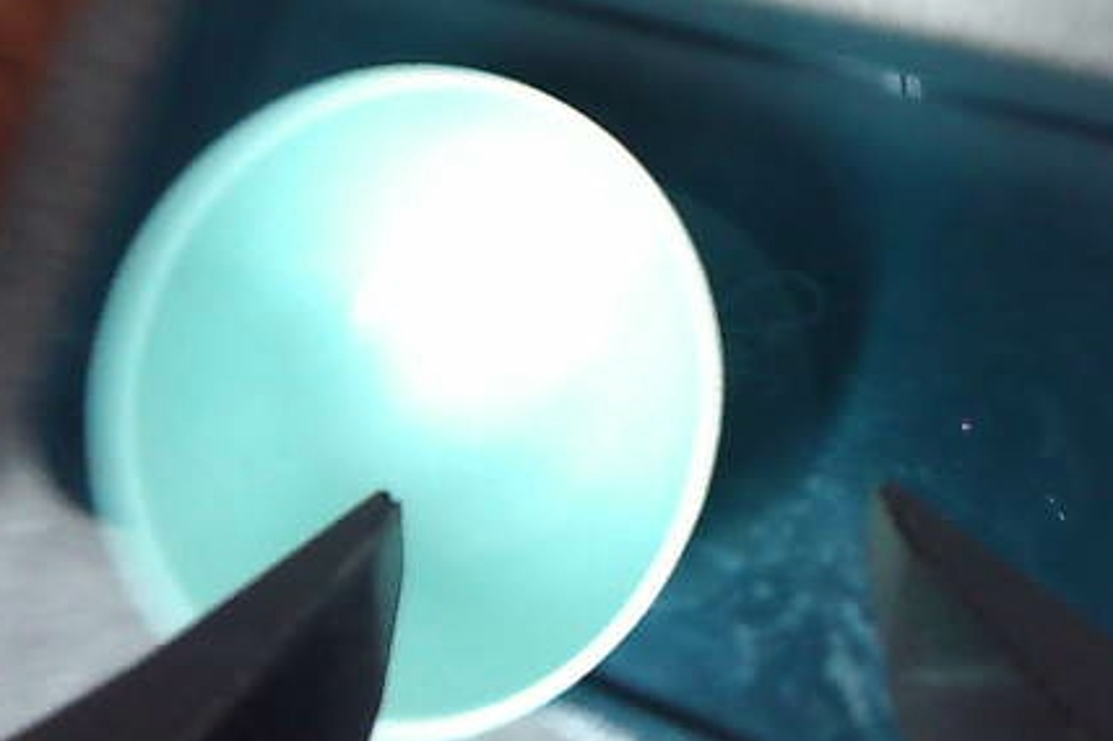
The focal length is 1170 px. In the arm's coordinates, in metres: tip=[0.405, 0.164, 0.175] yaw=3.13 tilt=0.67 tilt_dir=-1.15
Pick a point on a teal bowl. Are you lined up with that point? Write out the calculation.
Teal bowl: pixel (414, 287)
Going straight down, the gripper lands at: (827, 527)
Offset right in the picture ~ -0.092 m
Offset up in the picture ~ 0.053 m
Picture right, in the arm's axes = (cos(yaw), sin(yaw)) = (cos(3.13), sin(3.13)) = (-1.000, 0.012)
Picture up, in the arm's axes = (-sin(yaw), cos(yaw)) = (-0.012, -1.000)
Move = offset right * picture right + offset up * picture up = -0.092 * (-1.000, 0.012) + 0.053 * (-0.012, -1.000) = (0.091, -0.054) m
Goal = tip + move = (0.405, 0.164) + (0.091, -0.054) = (0.496, 0.110) m
Length of the move = sqrt(0.091**2 + (-0.054)**2) = 0.106 m
Lined up (within 0.02 m)? 0.106 >= 0.02, so no
